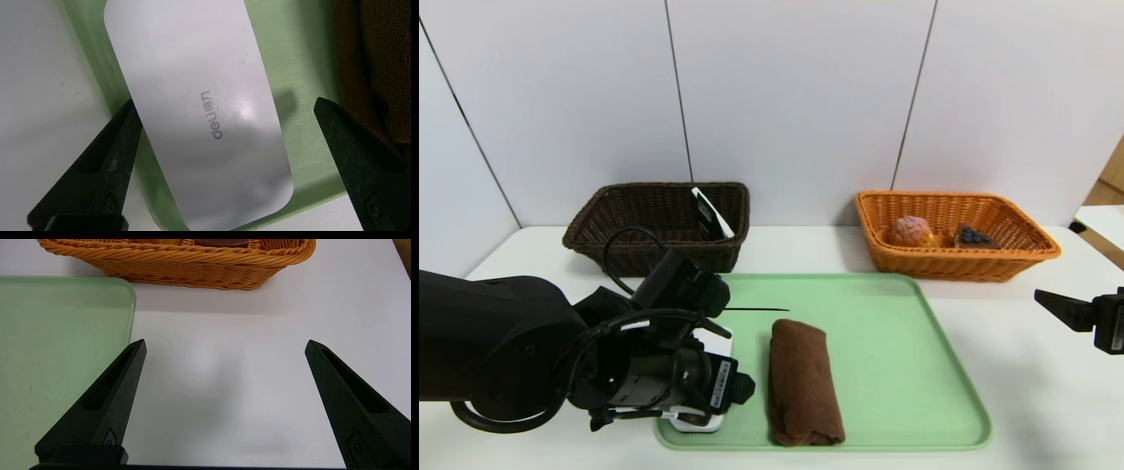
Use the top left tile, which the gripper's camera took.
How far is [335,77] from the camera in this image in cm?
13.4

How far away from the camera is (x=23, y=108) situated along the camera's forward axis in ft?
0.391

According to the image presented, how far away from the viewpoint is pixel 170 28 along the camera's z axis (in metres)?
0.092

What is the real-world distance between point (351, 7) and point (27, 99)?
17.3 cm

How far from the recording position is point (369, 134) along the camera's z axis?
0.280 feet

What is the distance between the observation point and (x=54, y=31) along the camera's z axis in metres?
0.114

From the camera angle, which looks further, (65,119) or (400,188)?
(65,119)

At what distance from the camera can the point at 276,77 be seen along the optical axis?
0.130m

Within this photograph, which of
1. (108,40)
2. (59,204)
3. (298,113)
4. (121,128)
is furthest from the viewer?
(298,113)

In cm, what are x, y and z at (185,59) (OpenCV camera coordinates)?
(-0.8, -2.3, 9.4)

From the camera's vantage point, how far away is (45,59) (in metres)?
0.116

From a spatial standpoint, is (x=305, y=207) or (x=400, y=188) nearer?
(x=400, y=188)

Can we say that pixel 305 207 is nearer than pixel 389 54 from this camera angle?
No

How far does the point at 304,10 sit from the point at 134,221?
15.9cm

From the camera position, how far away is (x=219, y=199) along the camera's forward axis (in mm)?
112

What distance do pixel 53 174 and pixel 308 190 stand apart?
0.507ft

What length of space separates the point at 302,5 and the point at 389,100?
6.7cm

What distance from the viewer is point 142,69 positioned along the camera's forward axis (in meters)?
0.093

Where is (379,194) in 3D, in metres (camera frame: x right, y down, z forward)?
(0.057, 0.026, 0.072)

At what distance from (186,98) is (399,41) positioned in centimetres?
9.2

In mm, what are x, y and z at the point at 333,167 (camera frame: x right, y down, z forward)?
(85, 35, 147)

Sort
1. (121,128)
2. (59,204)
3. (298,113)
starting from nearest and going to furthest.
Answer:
1. (59,204)
2. (121,128)
3. (298,113)

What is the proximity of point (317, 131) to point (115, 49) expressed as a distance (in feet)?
0.404
